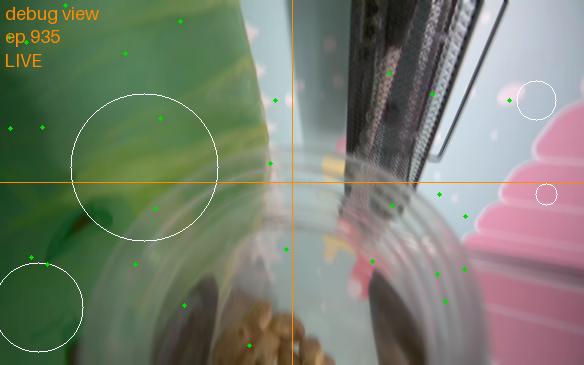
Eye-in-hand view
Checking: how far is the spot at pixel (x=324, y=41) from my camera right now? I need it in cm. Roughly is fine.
34 centimetres
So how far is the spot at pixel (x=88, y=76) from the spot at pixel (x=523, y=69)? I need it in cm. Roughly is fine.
51 centimetres
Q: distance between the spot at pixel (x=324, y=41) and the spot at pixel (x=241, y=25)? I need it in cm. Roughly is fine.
26 centimetres
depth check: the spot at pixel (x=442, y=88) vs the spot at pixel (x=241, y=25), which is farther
the spot at pixel (x=442, y=88)
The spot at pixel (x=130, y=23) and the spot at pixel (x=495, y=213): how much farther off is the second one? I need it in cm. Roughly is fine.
35 centimetres
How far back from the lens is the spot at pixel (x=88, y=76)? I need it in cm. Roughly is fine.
14 centimetres
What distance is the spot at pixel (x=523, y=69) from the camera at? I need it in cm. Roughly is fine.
30 centimetres
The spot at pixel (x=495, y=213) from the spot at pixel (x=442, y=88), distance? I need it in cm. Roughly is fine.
49 centimetres
